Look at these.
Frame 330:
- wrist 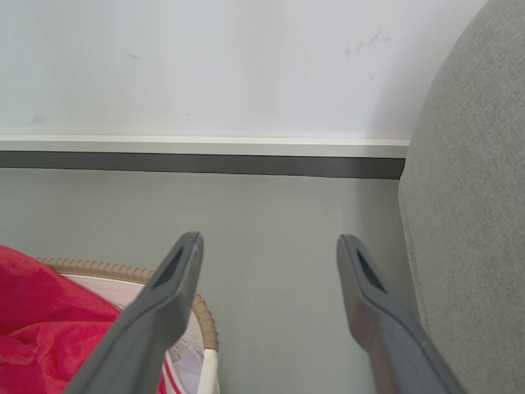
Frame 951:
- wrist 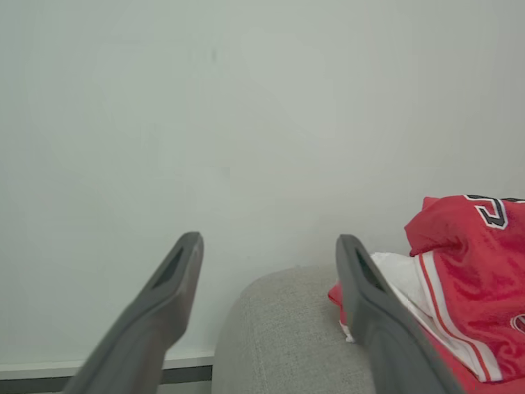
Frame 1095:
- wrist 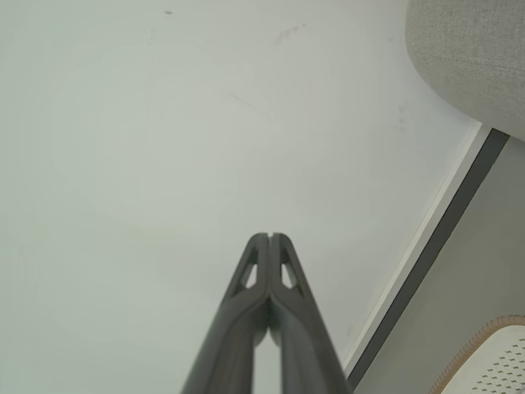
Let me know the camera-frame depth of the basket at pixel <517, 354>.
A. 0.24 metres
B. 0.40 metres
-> B
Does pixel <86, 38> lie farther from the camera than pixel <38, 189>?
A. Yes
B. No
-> B
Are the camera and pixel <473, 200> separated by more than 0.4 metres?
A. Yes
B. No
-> A
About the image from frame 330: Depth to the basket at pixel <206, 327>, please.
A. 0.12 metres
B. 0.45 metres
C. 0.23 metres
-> C
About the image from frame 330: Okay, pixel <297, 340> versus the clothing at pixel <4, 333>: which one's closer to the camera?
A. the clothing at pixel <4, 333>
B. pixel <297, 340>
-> A
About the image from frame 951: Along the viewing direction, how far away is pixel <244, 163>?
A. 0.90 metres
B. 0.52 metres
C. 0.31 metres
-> B
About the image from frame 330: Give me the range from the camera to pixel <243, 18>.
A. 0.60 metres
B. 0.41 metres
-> B
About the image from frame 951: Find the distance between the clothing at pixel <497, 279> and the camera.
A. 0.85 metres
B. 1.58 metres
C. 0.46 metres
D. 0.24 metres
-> D
